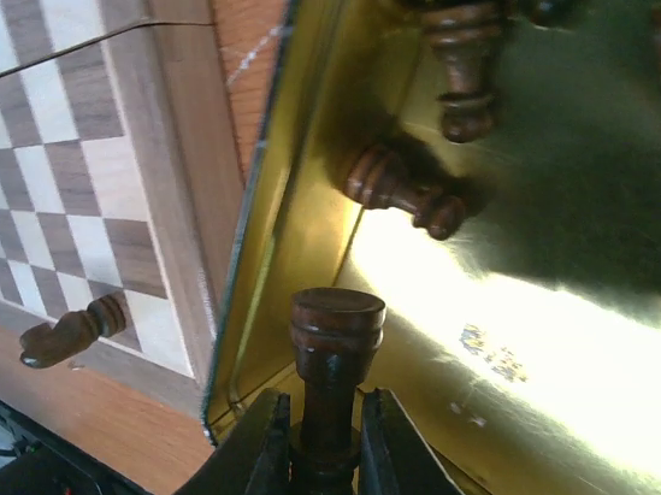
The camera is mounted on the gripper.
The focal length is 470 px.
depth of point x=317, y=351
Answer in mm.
Roughly 80 mm.
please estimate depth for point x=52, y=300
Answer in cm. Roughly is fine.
Roughly 24 cm.
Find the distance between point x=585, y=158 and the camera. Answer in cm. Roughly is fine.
Roughly 10 cm.
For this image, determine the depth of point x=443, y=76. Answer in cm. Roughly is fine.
Roughly 11 cm.
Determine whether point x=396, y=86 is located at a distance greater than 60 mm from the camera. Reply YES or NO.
YES.
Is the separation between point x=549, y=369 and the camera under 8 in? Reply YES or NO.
YES.
